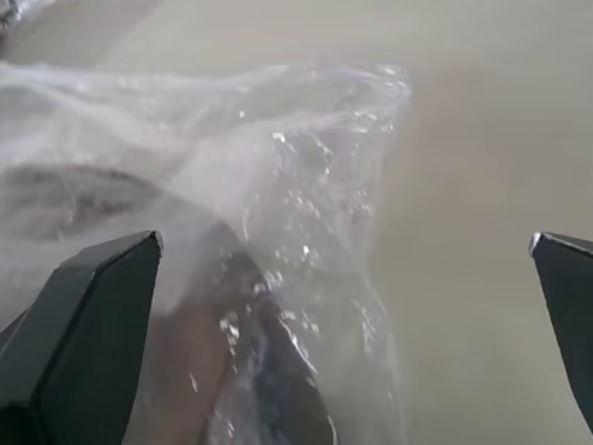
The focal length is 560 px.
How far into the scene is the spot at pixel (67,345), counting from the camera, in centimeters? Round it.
7cm
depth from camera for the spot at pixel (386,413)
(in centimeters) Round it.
11cm
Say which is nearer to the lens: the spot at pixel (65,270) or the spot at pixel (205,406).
the spot at pixel (65,270)
